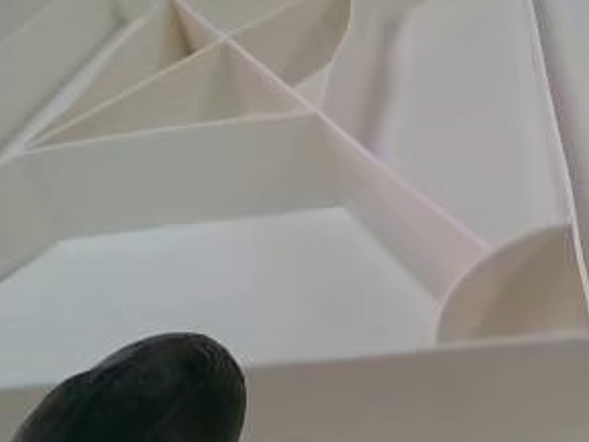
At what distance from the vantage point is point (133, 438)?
7.6 cm

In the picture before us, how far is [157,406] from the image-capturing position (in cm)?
8.2

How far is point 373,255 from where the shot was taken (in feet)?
0.62

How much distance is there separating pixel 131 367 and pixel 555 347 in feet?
0.21

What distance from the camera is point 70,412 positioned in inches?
3.00

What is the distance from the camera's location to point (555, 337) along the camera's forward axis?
0.12m

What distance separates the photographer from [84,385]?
81 mm

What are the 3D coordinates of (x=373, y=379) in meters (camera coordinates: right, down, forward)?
(0.012, 0.024, 0.126)

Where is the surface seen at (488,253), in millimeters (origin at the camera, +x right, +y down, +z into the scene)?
(36, 6, 149)

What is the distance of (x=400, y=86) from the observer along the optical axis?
10.11 inches

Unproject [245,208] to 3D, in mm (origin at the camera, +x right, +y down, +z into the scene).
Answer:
(-12, -3, 218)

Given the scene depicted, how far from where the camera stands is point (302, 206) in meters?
0.21

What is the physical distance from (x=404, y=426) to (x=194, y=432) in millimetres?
50

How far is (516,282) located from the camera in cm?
14.6
